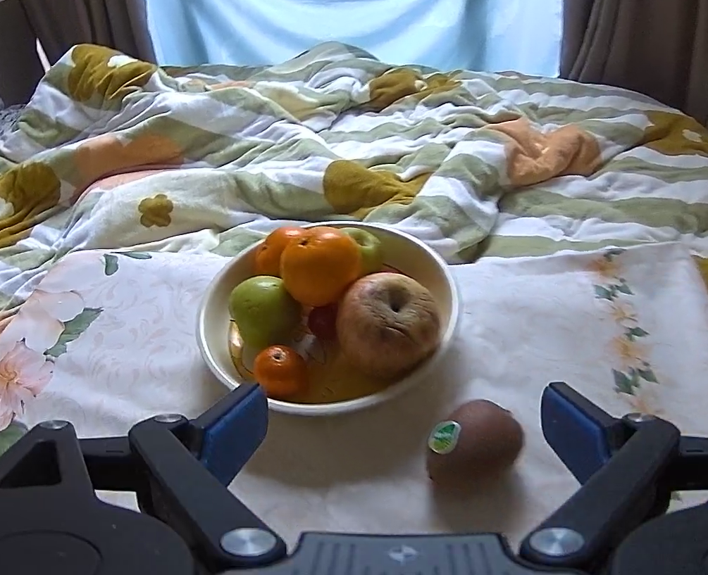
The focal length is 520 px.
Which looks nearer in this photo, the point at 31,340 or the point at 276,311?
the point at 276,311

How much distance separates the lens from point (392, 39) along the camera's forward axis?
4.729ft

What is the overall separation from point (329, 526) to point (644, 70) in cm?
141.1

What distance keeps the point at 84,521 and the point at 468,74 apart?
1.289 metres

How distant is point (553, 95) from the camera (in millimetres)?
1116

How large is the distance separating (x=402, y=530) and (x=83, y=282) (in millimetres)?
387

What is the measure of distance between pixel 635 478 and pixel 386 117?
110.9cm

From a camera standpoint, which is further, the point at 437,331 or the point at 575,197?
the point at 575,197

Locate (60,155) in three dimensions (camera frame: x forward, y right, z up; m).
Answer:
(0.942, -0.613, 0.264)

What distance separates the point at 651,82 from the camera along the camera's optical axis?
3.944 feet

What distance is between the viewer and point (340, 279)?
352mm

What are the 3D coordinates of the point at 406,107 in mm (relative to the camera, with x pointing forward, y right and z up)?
(1101, 110, 395)

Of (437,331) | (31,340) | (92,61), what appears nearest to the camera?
(437,331)

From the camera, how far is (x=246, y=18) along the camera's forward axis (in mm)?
1468

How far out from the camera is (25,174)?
0.931m

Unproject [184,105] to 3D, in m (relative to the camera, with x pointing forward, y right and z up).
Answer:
(0.959, -0.340, 0.354)

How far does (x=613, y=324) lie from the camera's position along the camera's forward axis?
1.246 feet

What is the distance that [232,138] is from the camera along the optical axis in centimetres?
99.0

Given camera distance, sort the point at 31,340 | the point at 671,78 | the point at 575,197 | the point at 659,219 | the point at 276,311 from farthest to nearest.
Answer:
the point at 671,78, the point at 575,197, the point at 659,219, the point at 31,340, the point at 276,311

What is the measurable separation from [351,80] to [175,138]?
1.417ft

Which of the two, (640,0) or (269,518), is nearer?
(269,518)

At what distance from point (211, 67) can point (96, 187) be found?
2.109 ft

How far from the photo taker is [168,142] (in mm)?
960
